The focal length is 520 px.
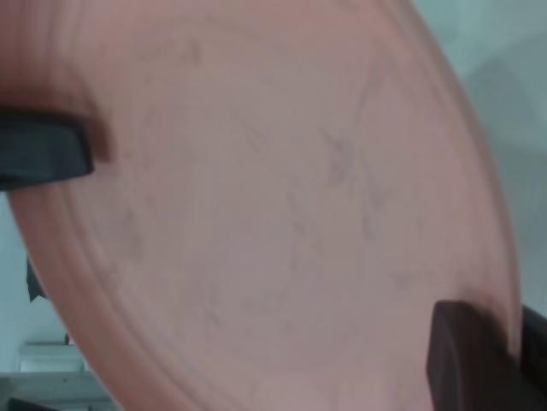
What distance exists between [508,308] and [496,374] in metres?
0.02

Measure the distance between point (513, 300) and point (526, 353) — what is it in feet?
0.04

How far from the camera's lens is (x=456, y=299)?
0.400ft

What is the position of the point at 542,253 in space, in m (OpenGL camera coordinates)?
(0.111, -0.018, -0.214)

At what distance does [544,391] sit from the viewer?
103 mm

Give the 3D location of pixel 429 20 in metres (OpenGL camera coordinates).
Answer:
(0.088, 0.104, -0.289)

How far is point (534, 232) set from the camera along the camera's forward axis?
21.8cm

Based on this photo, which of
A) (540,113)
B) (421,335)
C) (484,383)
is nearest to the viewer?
(484,383)

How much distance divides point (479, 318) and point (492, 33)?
7.25 inches

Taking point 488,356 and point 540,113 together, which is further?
point 540,113

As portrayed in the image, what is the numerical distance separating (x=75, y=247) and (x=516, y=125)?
197 mm

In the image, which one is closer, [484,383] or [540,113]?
[484,383]

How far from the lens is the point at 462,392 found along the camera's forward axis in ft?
0.28

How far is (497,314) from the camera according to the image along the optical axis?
0.365 feet

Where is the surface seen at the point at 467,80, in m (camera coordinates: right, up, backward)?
(0.098, 0.064, -0.260)

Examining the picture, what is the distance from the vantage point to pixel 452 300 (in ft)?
0.41

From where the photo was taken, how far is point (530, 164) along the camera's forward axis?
22.3 centimetres

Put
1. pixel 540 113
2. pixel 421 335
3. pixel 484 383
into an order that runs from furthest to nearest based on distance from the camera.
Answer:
1. pixel 540 113
2. pixel 421 335
3. pixel 484 383

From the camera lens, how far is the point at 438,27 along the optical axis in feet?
0.93

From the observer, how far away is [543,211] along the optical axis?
21.5cm

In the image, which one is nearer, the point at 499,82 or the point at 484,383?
the point at 484,383

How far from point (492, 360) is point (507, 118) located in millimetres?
172

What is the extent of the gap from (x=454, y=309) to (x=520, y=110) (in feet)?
0.49
